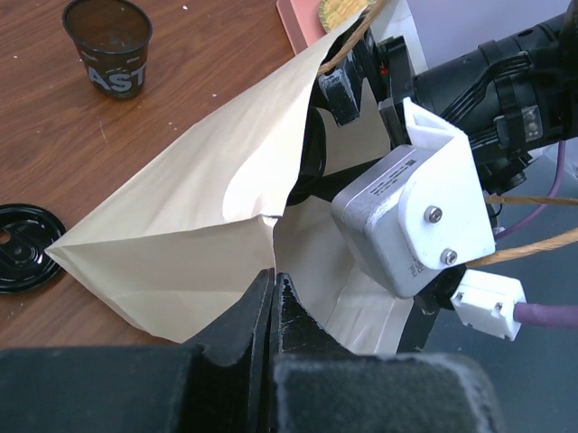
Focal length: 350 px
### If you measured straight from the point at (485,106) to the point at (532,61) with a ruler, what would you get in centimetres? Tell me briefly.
Estimated: 2.4 cm.

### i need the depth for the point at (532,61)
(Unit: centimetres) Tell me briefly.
The camera is 14.9 cm from the point at (532,61).

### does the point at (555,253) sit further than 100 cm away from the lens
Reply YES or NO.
NO.

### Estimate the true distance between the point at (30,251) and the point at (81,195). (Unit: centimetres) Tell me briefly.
Around 7.9 cm.

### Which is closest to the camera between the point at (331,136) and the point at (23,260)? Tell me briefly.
Closer: the point at (331,136)

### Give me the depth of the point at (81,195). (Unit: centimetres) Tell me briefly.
Somewhere near 39.5 cm.

